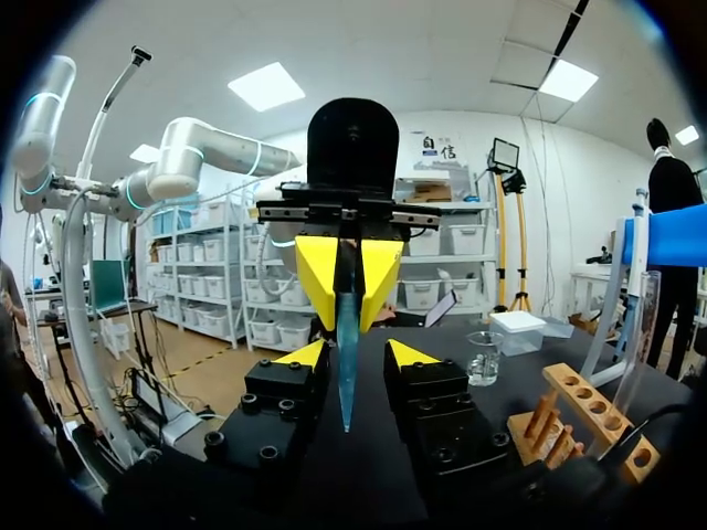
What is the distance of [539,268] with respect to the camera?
193.6 centimetres

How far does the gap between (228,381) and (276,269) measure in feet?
4.58

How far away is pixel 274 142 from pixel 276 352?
100.16 inches

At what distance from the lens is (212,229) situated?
7.672ft

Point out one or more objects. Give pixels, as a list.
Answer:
- beaker [483, 358]

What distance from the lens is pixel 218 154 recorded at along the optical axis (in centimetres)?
44.2

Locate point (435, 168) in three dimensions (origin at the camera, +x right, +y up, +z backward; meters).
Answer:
(0.811, 0.935, -2.214)

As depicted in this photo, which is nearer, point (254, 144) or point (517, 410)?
point (517, 410)

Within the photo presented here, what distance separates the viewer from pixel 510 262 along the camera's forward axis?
2.00 meters

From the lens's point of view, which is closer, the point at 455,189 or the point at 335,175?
the point at 335,175

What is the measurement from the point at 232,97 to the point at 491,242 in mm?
2938

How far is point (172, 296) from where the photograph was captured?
269.7cm

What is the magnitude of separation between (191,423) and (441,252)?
199.3 cm

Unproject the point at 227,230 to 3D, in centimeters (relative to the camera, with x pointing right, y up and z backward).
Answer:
(-136.1, 28.9, -214.5)

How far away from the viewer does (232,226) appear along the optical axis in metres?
2.32

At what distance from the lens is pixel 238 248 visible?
2407 millimetres

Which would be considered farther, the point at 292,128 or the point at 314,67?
the point at 292,128

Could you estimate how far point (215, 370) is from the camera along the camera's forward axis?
161.9 centimetres
